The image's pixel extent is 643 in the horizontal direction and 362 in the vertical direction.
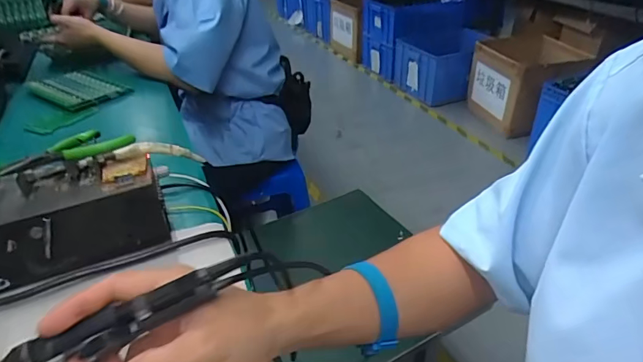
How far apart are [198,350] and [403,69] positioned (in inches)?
101.86

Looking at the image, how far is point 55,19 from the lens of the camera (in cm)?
81.5

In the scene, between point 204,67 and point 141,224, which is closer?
point 141,224

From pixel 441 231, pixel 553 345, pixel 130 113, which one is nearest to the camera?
pixel 553 345

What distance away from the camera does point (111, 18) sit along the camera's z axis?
1050mm

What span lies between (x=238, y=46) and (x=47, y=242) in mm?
634

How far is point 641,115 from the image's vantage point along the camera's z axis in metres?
0.243

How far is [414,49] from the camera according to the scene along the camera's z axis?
2.619 metres

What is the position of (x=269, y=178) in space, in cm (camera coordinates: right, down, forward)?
(-13.0, -0.7, 110.2)

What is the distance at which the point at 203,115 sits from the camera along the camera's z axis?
100.0 cm

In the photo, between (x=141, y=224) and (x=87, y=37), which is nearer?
(x=141, y=224)

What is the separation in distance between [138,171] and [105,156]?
0.038m

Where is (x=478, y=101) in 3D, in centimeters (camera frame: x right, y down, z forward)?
(85.9, -43.4, 240.4)

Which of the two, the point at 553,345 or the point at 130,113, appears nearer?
the point at 553,345

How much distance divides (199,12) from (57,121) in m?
0.314

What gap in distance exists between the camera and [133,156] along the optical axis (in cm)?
43.8

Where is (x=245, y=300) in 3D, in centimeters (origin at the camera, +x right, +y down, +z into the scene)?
(-5.2, 8.2, 30.3)

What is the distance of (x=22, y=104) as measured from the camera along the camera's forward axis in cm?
72.9

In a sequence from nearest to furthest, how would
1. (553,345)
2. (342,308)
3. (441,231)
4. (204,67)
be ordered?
(553,345)
(342,308)
(441,231)
(204,67)

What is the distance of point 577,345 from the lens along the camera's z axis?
0.272 meters

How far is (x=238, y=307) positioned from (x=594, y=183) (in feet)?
0.785

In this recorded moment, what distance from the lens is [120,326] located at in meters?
0.267

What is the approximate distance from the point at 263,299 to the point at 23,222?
0.227m
